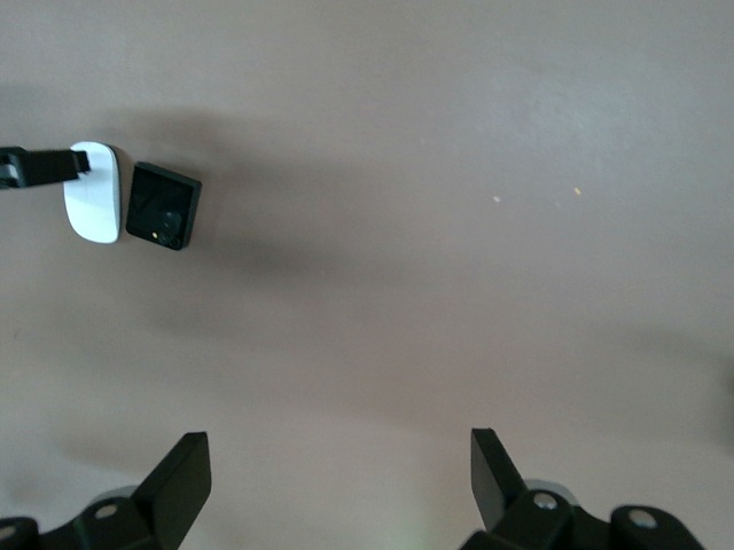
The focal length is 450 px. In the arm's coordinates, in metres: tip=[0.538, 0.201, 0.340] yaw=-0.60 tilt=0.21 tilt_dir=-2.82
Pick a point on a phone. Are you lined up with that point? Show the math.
Phone: pixel (162, 207)
Where the gripper would land: (396, 244)
Offset right in the image ≈ -0.260 m
Offset up in the image ≈ 0.040 m
Image right, in the arm's axes = (cos(yaw), sin(yaw)) = (cos(-0.60), sin(-0.60)) = (0.825, -0.565)
Image up, in the arm's axes = (-sin(yaw), cos(yaw)) = (0.565, 0.825)
Move = offset right × image right + offset up × image up = -0.260 × (0.825, -0.565) + 0.040 × (0.565, 0.825) = (-0.192, 0.180) m
New position = tip + move = (0.538, 0.201) + (-0.192, 0.180) = (0.346, 0.381) m
Distance to move = √((-0.192)² + 0.180²) = 0.263 m
Lined up (within 0.02 m)? 0.263 ≥ 0.02, so no
